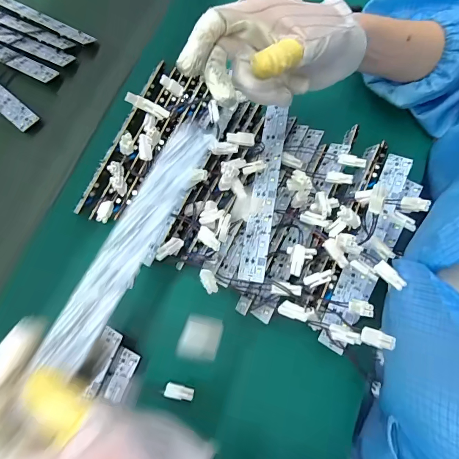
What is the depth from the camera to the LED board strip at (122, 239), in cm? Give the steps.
Edge pixels: (203, 124), (53, 368)
Physical size across the view ≈ 17.9 cm
Size in the image = √((203 − 53)² + (368 − 124)²) = 286 px
Focal length ≈ 330 px
Distance from the camera = focal length × physical size / size in the image = 330 × 17.9 / 286 = 20.7 cm
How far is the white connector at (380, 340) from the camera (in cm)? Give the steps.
Edge pixels: (360, 333), (395, 345)
Physical size across the view ≈ 2.6 cm
Size in the image = √((395 − 360)² + (345 − 333)²) = 37 px
Distance from the camera = focal length × physical size / size in the image = 330 × 2.6 / 37 = 23.2 cm
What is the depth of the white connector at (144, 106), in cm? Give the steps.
Edge pixels: (125, 95), (168, 117)
Physical size across the view ≈ 4.5 cm
Size in the image = √((168 − 125)² + (117 − 95)²) = 48 px
Distance from the camera = focal length × physical size / size in the image = 330 × 4.5 / 48 = 30.9 cm
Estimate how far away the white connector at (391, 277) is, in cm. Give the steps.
Edge pixels: (376, 263), (402, 288)
Physical size across the view ≈ 2.8 cm
Size in the image = √((402 − 376)² + (288 − 263)²) = 36 px
Distance from the camera = focal length × physical size / size in the image = 330 × 2.8 / 36 = 25.7 cm
